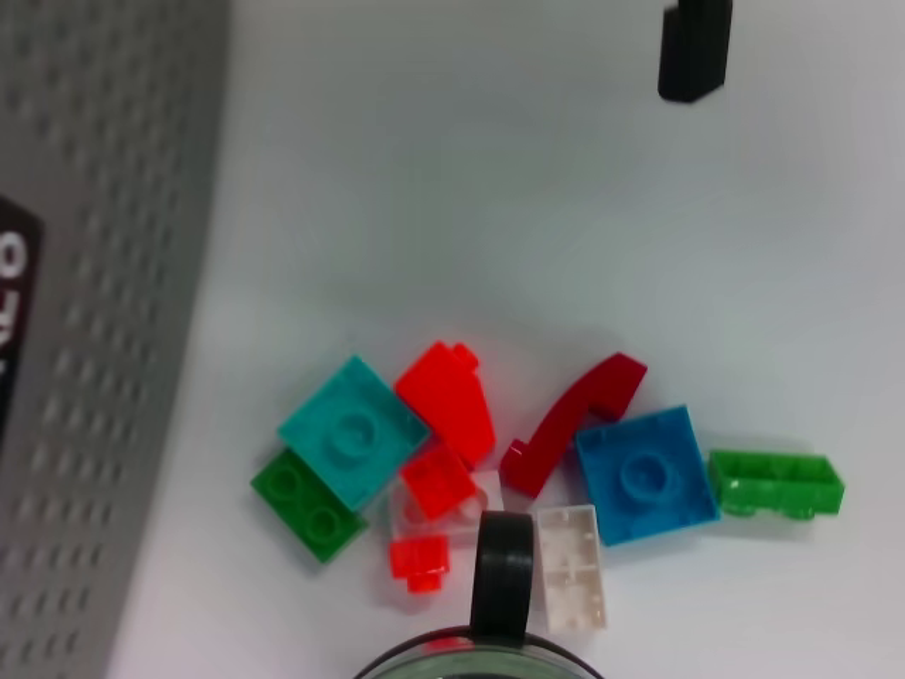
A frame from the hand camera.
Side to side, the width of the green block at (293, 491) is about 0.014 m.
